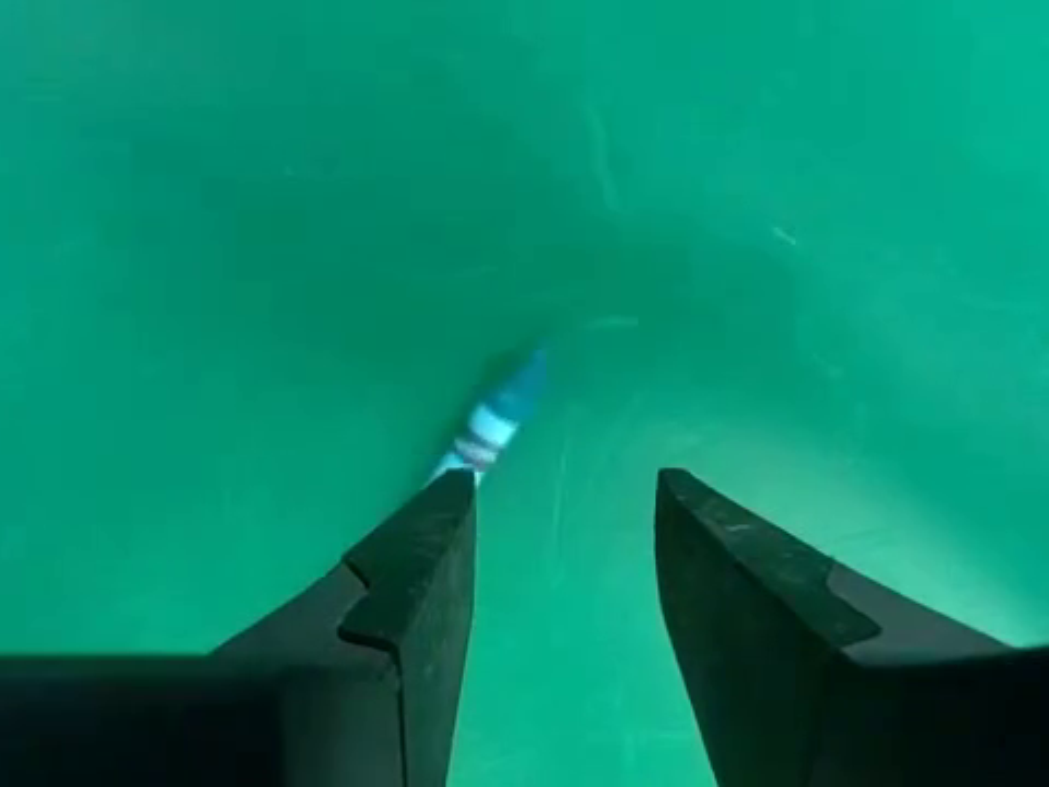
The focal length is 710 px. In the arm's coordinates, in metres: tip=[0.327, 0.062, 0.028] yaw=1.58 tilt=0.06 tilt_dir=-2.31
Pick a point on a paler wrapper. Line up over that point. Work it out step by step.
Paler wrapper: at (499, 416)
Where the gripper would land: (575, 434)
Offset right in the image ≈ -0.014 m
Offset up in the image ≈ 0.004 m
Image right, in the arm's axes = (cos(yaw), sin(yaw)) = (cos(1.58), sin(1.58)) = (-0.009, 1.000)
Image up, in the arm's axes = (-sin(yaw), cos(yaw)) = (-1.000, -0.009)
Move = offset right × image right + offset up × image up = -0.014 × (-0.009, 1.000) + 0.004 × (-1.000, -0.009) = (-0.004, -0.014) m
Goal = tip + move = (0.327, 0.062) + (-0.004, -0.014) = (0.323, 0.048) m
Length of the move = √((-0.004)² + (-0.014)²) = 0.015 m
Lined up to begin with (within 0.02 m)? 0.015 < 0.02, so yes
